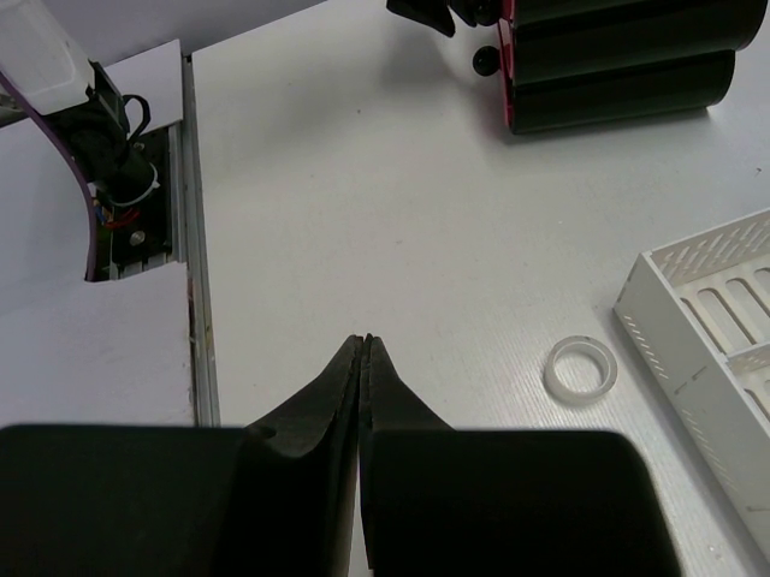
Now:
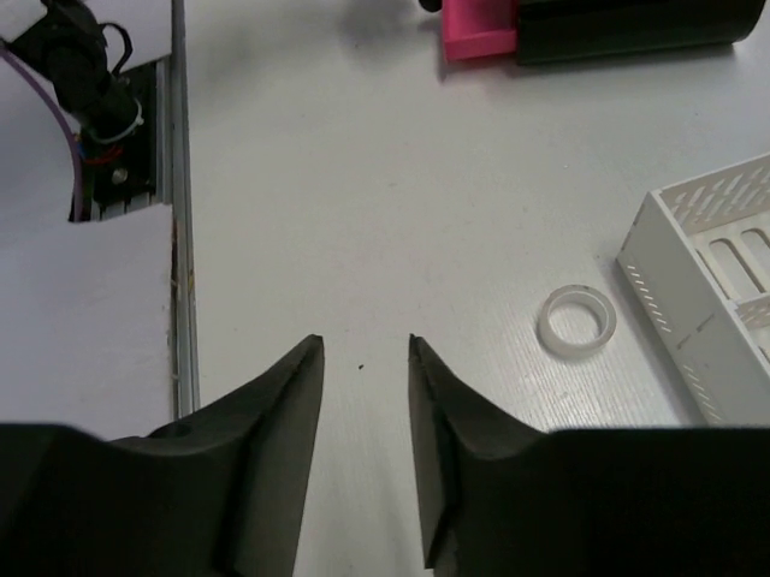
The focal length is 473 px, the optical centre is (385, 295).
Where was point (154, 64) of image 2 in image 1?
[166, 129]
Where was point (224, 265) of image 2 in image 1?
[241, 321]
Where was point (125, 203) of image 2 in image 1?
[143, 263]
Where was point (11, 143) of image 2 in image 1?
[29, 205]
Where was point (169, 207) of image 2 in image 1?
[183, 265]
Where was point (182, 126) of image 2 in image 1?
[195, 187]
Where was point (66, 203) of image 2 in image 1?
[82, 264]
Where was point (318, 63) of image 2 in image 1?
[323, 126]
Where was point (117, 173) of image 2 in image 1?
[135, 235]
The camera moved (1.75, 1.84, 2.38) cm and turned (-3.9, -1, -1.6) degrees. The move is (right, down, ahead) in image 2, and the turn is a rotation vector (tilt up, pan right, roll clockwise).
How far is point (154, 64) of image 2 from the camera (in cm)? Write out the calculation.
Same point in image 1: (166, 129)
Lens distortion: small
With the camera's turn undone = (166, 129) rotated by (3.9, 1, 1.6) degrees = (175, 87)
Parallax in y = 87 - 64 = 23 px
Pixels from centre = 87 - 295 = -208 px
Depth = (focal length × move down - pixels from centre × move ahead) / parallax = (473 × 1.84 - (-208) × 2.38) / 23 = (870.32 - (-495.04)) / 23 = 1365.36 / 23 = 59.4 cm
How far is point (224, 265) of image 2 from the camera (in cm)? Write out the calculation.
Same point in image 1: (241, 321)
Lens distortion: small
With the camera's turn undone = (241, 321) rotated by (3.9, 1, 1.6) degrees = (250, 285)
Parallax in x = 250 - 224 = 26 px
Pixels from centre = 250 - 385 = -135 px
Depth = (focal length × move right - pixels from centre × move ahead) / parallax = (473 × 1.75 - (-135) × 2.38) / 26 = (827.75 - (-321.3)) / 26 = 1149.05 / 26 = 44.2 cm
